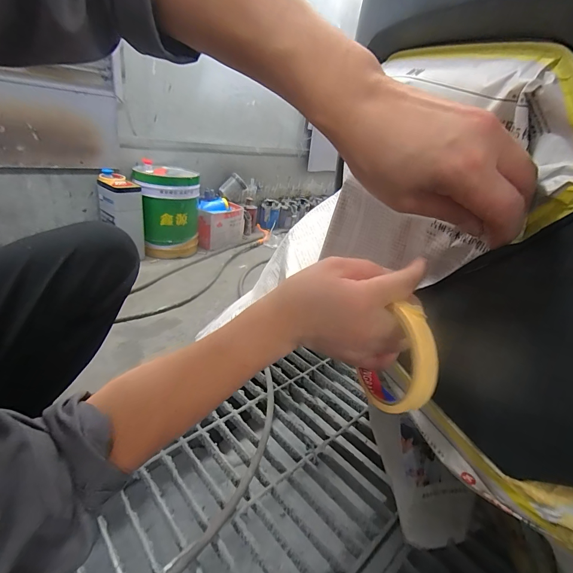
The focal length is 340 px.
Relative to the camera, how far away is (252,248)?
1.729 meters

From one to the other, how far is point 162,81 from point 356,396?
1487 mm

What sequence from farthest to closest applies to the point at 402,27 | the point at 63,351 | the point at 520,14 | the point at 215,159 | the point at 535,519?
1. the point at 215,159
2. the point at 63,351
3. the point at 402,27
4. the point at 535,519
5. the point at 520,14

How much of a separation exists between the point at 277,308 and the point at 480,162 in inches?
7.28

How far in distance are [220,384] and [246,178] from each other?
1.749 m

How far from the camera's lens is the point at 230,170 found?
6.025 feet

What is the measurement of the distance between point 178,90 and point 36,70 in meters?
0.520

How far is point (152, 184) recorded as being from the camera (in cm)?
134.0

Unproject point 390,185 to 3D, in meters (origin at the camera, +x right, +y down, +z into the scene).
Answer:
(0.069, -0.067, 0.225)

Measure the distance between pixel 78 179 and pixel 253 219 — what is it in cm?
82.6

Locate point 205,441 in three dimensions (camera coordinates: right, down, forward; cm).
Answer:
(-16.3, 31.3, 68.3)

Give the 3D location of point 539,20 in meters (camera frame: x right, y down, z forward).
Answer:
(0.163, -0.171, 0.218)

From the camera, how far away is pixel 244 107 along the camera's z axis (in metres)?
1.689

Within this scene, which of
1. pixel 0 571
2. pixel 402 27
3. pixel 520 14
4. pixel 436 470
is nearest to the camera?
pixel 0 571

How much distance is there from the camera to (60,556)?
23.5cm

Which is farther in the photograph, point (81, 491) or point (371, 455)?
point (371, 455)

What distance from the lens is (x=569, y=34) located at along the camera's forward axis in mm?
208

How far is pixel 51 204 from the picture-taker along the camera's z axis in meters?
1.351

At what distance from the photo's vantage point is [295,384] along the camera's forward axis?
863 mm

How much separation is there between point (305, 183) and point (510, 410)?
2.215 m

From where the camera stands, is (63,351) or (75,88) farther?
(75,88)

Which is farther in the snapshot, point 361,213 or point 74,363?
point 74,363

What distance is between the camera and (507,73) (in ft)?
0.771
